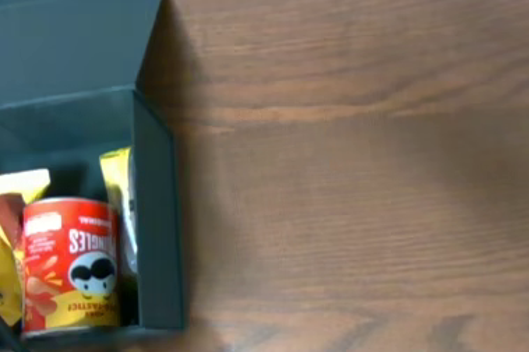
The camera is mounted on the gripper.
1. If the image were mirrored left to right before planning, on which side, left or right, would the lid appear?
right
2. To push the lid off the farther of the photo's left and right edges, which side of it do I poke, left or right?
left
